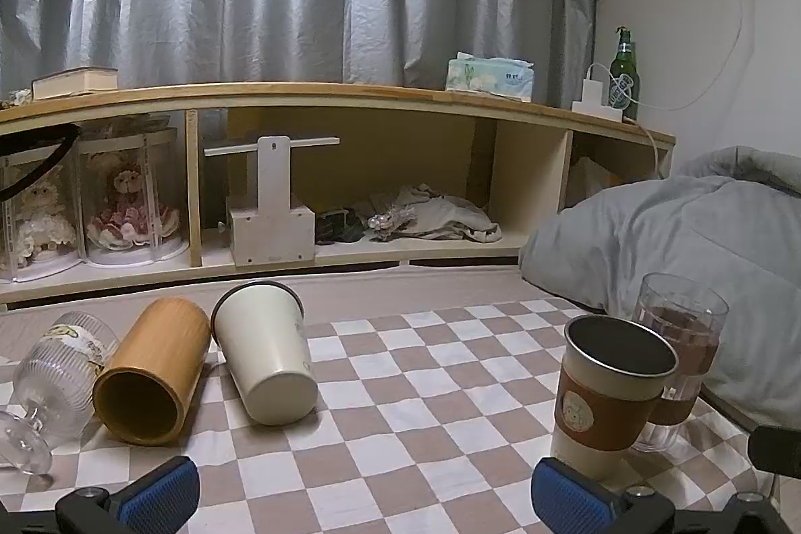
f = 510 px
<question>open gripper how much for the white cup at (x=256, y=318)?</question>
<answer>approx. 6.5 centimeters</answer>
<question>Give the depth of the white cup at (x=256, y=318) relative to the camera.</question>
<answer>approx. 39.9 centimeters</answer>
<question>Find the real distance, not the image one, between the tan cylindrical cup at (x=162, y=370) and the checkered cloth at (x=398, y=492).</question>
<answer>approx. 18.4 centimeters</answer>
<question>i need the depth for the checkered cloth</question>
<answer>approx. 33.0 centimeters</answer>
